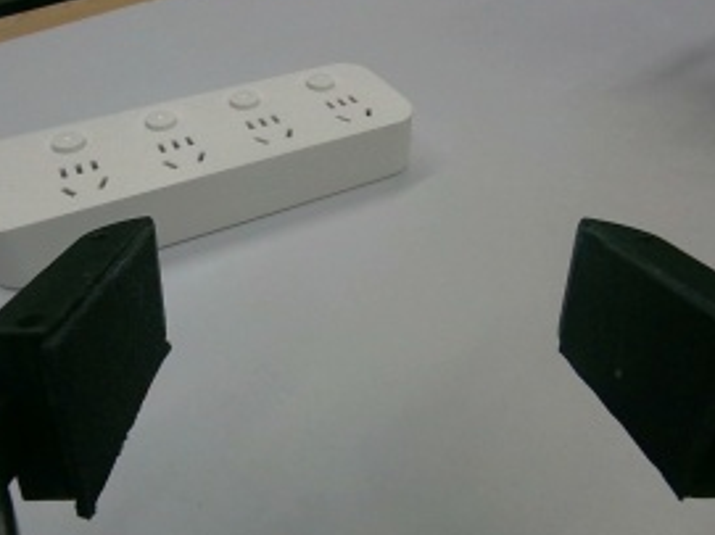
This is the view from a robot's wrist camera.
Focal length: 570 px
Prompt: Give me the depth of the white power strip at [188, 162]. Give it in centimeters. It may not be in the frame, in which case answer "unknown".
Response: 24.1

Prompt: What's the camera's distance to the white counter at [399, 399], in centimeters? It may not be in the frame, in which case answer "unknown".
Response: 20.0

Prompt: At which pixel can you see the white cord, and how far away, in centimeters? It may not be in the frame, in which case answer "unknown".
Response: unknown

